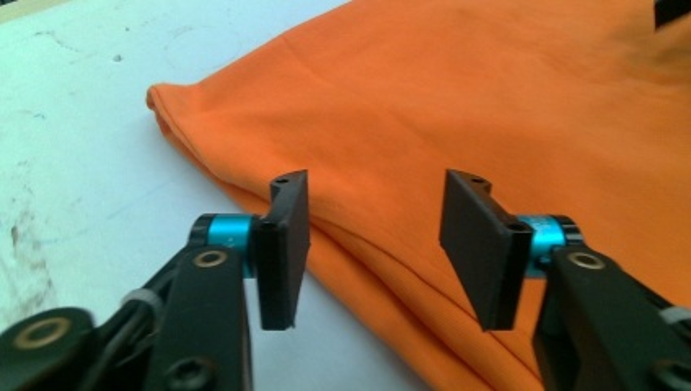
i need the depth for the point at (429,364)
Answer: 11.1 cm
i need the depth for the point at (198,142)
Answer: 17.7 cm
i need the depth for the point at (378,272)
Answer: 13.5 cm
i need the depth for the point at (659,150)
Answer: 17.9 cm
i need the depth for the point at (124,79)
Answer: 21.7 cm
